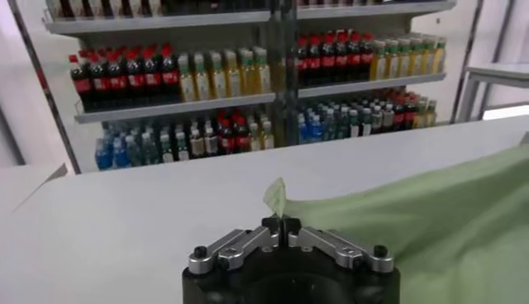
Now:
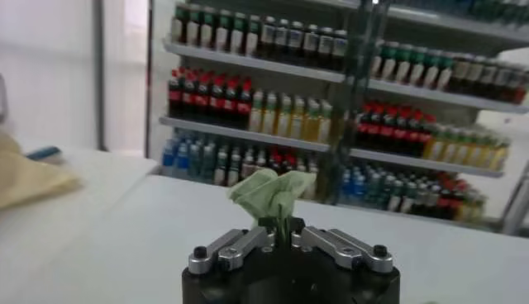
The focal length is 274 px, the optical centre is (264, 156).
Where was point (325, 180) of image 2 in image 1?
[280, 129]
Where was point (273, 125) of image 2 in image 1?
[209, 88]
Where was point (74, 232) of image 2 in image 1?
out of view
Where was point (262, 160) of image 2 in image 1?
[210, 130]
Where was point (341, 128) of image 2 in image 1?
[282, 71]
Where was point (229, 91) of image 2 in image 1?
[147, 63]
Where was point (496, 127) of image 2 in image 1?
[429, 30]
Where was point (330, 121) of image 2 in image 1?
[268, 66]
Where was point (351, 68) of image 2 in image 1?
[275, 2]
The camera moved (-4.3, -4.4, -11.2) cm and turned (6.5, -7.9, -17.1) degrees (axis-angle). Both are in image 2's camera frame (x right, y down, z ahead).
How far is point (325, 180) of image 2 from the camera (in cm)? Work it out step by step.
In image 1: (280, 129)
Lens distortion: small
Corrected for the turn = (280, 129) rotated by (-6.5, 7.9, 17.1) degrees = (321, 171)
Disparity in y = 171 - 180 = -9 px, too small to triangulate
Estimated depth ≈ 144.9 cm
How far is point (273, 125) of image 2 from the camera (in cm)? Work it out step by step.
In image 1: (209, 88)
Lens distortion: small
Corrected for the turn = (209, 88) rotated by (-6.5, 7.9, 17.1) degrees = (265, 113)
Disparity in y = 113 - 125 = -12 px
Pixels from centre = 113 - 156 = -43 px
Depth = (focal length * move down - pixels from centre * move ahead) / disparity = (274 * (-4.4) - (-43) * (-11.2)) / (-12) = (-1205.6 - 481.6) / (-12) = -1687.2 / (-12) = 140.6 cm
